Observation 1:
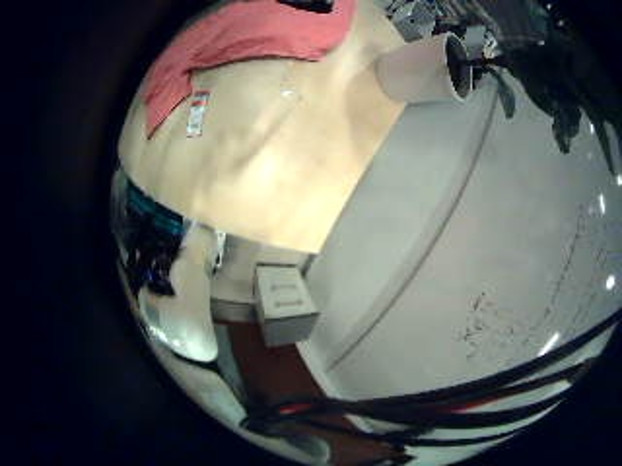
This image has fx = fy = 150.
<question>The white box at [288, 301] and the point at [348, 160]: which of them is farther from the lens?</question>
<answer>The white box at [288, 301]</answer>
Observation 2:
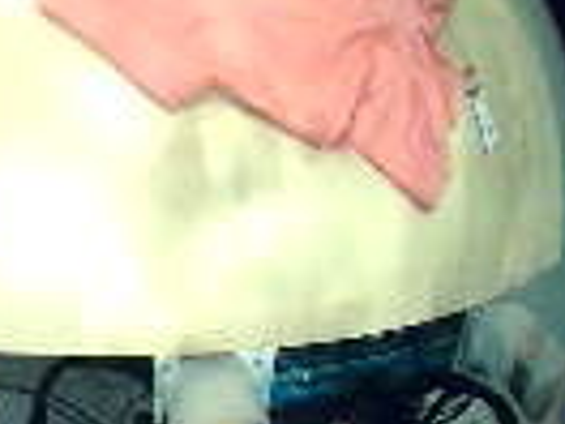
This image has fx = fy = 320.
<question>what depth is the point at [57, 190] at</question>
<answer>~23.1 centimetres</answer>
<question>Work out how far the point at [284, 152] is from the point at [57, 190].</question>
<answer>~19.9 centimetres</answer>
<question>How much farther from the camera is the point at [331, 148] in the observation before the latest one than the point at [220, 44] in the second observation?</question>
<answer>7.6 centimetres</answer>
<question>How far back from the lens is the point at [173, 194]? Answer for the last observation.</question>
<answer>~27.1 centimetres</answer>
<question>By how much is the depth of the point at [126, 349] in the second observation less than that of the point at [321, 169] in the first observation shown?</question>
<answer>7.8 centimetres</answer>
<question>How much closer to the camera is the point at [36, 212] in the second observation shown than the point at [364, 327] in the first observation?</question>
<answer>48.5 centimetres</answer>
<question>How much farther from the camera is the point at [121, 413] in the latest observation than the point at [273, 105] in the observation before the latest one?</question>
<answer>20.3 centimetres</answer>
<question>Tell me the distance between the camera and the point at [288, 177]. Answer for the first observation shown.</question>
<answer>~30.8 centimetres</answer>
